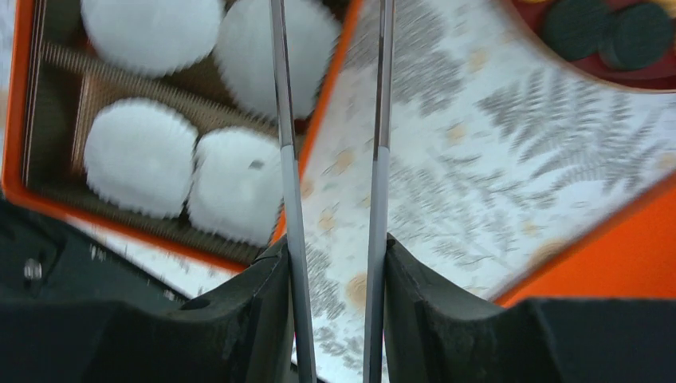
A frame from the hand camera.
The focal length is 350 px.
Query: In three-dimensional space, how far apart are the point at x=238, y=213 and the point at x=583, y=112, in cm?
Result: 30.2
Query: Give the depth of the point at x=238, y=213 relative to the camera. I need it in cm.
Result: 30.3
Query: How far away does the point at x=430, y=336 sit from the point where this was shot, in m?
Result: 0.058
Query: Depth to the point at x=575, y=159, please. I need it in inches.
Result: 11.4
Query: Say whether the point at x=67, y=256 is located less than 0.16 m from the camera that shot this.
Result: no
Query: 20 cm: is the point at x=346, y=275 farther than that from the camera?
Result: yes
